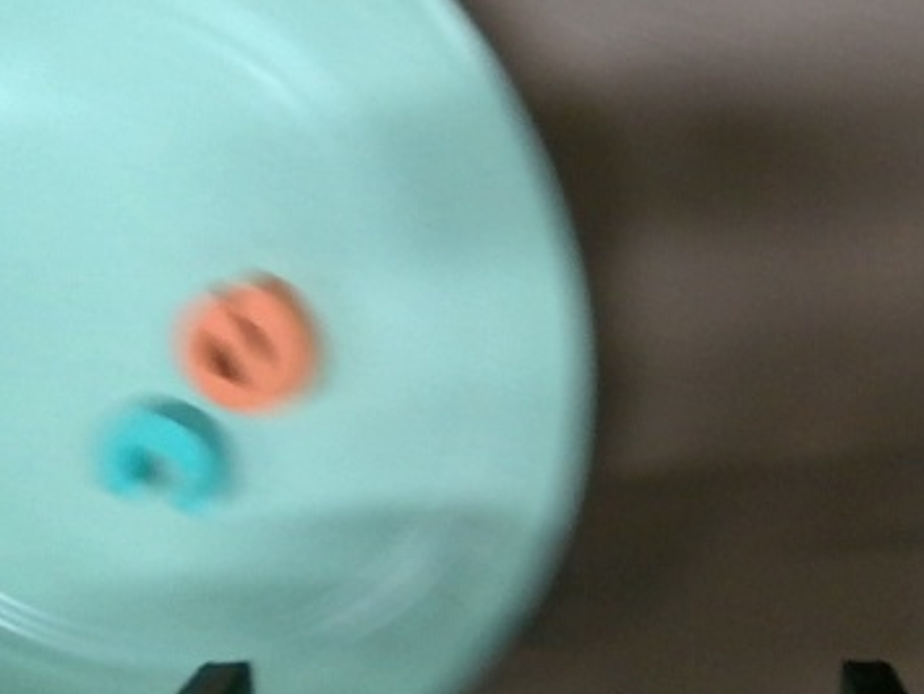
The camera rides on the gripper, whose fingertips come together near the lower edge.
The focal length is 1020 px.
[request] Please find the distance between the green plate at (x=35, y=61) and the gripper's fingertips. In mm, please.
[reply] 144 mm.
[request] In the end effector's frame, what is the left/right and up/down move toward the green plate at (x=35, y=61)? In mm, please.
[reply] Left: 95 mm, up: 105 mm.
